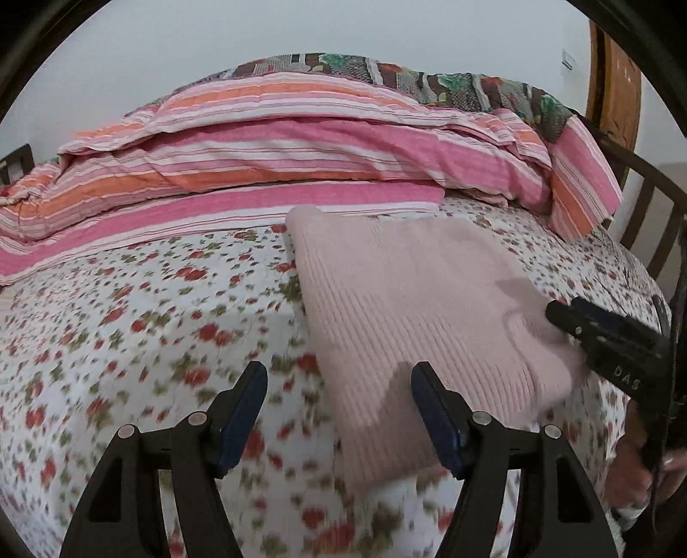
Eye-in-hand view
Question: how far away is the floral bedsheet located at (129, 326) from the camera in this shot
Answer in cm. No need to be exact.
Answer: Estimated at 19 cm.

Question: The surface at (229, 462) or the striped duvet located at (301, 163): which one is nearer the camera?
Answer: It looks like the surface at (229, 462) is nearer.

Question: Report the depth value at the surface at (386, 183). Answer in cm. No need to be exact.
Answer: Roughly 43 cm.

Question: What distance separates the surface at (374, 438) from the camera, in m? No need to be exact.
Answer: Roughly 0.11 m.

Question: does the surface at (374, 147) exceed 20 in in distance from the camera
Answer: No.

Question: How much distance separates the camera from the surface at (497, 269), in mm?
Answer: Estimated at 208 mm.

